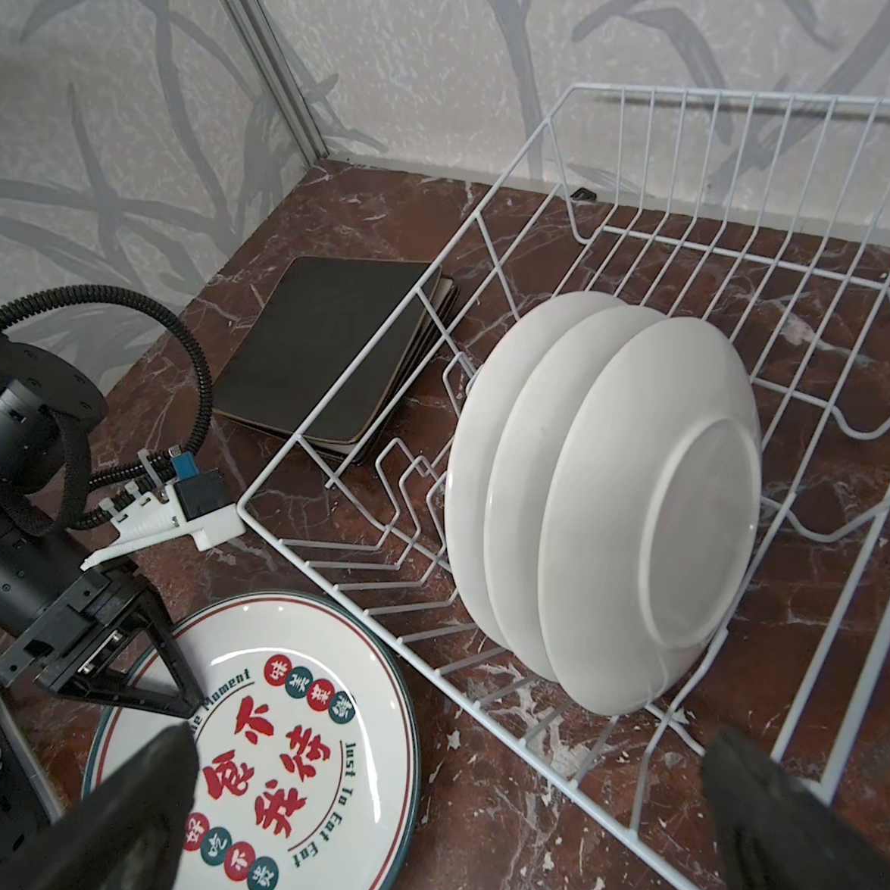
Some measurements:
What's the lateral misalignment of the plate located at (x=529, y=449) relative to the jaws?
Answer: I need to move sideways to line up with the plate located at (x=529, y=449), and the move is 4.1 centimetres to the right.
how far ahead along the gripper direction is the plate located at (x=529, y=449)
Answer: The forward offset of the plate located at (x=529, y=449) from the gripper's fingertips along the gripper's axis is 14.3 centimetres.
